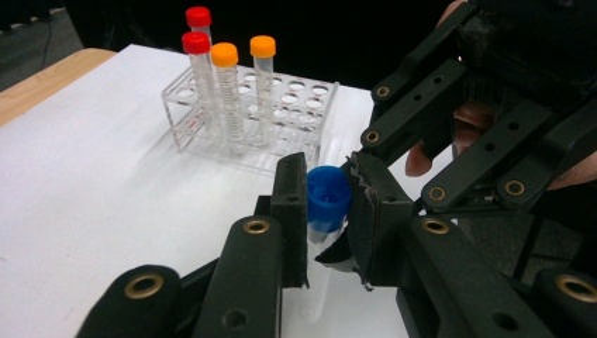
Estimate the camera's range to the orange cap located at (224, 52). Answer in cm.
24.3 centimeters
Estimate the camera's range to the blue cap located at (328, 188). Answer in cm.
10.1 centimeters
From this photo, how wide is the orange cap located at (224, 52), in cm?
2.0 centimeters
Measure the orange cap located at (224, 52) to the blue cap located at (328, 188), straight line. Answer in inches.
7.3 inches
